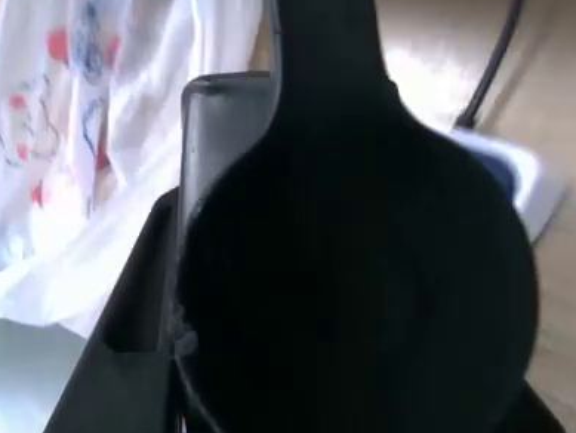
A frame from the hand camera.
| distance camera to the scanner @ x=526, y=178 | 22.1 centimetres |
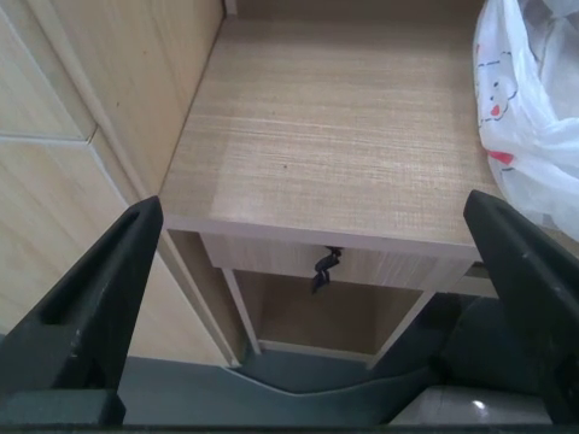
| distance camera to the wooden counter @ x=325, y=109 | 40.8 centimetres |
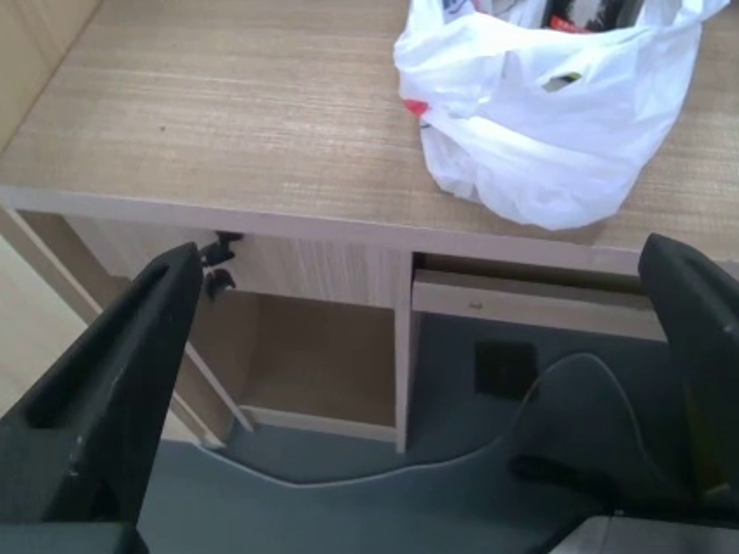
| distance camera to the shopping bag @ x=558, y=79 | 27.0 centimetres |
